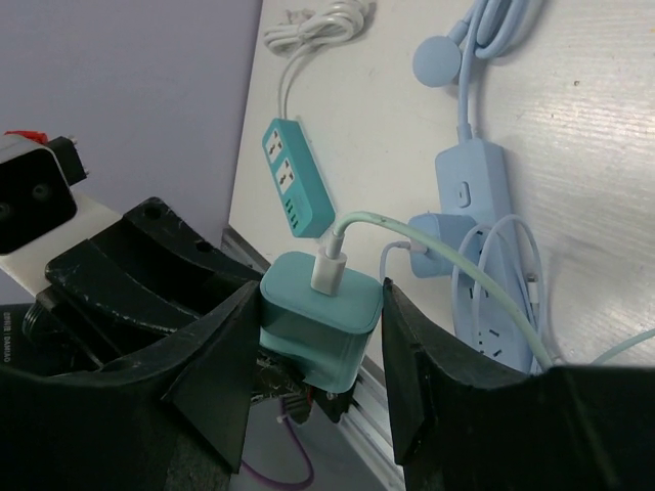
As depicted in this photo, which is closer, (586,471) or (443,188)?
(586,471)

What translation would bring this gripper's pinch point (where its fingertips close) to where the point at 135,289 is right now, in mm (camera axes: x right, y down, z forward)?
(-80, 1, 22)

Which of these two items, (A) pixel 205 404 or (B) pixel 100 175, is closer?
(A) pixel 205 404

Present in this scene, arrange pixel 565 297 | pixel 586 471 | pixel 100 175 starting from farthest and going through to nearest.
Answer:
pixel 100 175
pixel 565 297
pixel 586 471

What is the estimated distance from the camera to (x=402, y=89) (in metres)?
0.371

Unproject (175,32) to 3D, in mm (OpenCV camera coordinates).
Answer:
(-224, -296, 558)

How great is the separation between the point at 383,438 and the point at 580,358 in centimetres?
21.5

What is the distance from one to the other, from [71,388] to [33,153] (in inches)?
7.16

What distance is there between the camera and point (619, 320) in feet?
0.770

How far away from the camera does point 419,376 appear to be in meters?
0.074

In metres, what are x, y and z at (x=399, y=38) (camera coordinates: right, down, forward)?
(0.060, -0.191, 0.373)

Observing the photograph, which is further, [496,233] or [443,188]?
[443,188]

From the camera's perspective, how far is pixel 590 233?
0.812 feet

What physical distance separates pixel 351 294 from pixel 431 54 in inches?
9.30

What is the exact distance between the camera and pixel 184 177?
63.9 centimetres

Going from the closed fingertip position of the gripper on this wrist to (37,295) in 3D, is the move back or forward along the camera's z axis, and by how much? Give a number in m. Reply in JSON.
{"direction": "forward", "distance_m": 0.024}

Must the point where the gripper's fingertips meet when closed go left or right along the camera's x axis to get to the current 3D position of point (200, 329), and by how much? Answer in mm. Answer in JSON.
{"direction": "left", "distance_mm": 28}

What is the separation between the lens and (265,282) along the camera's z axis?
0.138m

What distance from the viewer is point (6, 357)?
8.37 inches

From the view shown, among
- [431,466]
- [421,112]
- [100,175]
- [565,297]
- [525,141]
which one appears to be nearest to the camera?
[431,466]

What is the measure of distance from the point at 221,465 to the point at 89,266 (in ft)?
0.394

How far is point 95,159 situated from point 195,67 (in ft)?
0.641

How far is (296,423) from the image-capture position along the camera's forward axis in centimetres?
52.2

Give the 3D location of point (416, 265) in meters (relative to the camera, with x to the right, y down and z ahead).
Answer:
(0.054, 0.015, 0.269)

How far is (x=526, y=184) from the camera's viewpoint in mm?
279

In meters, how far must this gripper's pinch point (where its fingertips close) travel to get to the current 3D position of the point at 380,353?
0.275

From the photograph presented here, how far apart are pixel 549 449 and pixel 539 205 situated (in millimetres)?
269
